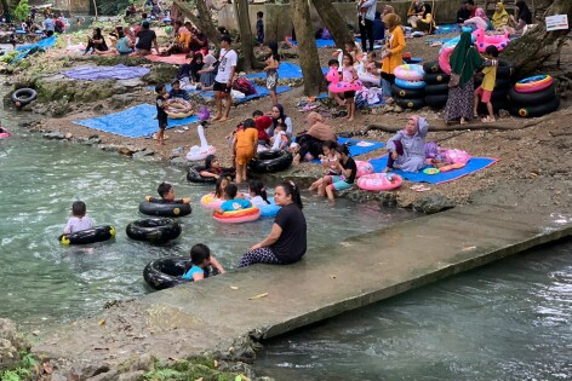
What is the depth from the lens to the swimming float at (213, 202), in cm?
1322.7
